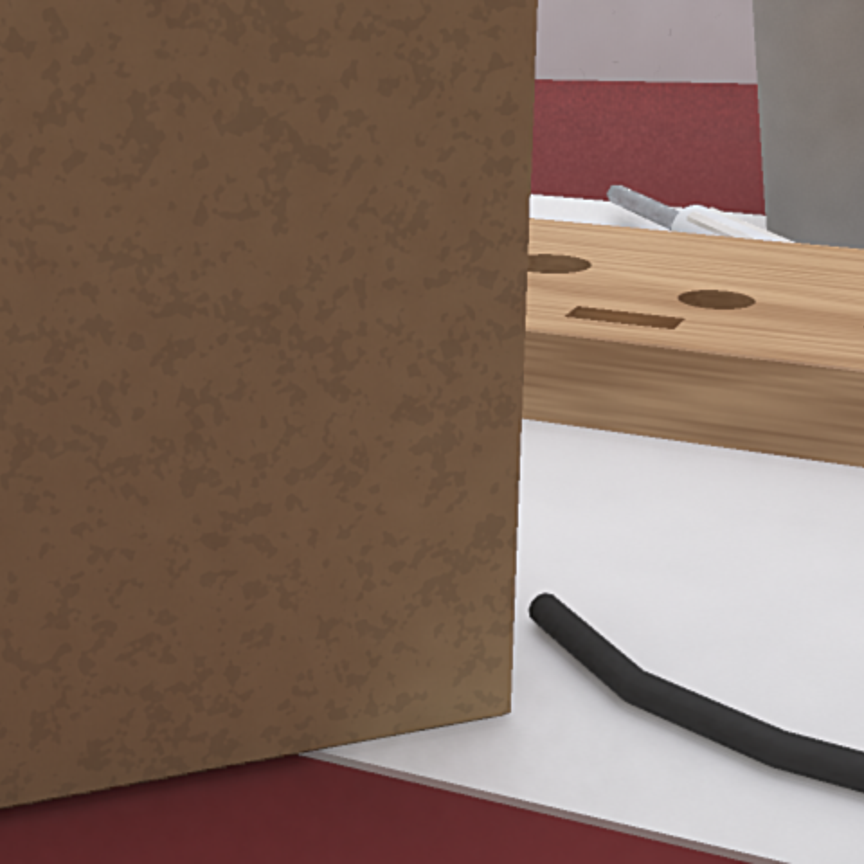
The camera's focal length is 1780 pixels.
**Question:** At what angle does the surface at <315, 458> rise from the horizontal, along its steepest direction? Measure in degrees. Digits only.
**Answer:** 90

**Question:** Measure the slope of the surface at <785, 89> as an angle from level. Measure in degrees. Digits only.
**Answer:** 82

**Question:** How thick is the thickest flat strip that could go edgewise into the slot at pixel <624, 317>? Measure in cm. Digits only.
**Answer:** 1.1

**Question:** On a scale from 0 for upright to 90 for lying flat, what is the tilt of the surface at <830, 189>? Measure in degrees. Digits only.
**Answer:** 8

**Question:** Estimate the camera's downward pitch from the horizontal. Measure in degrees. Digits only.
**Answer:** 19

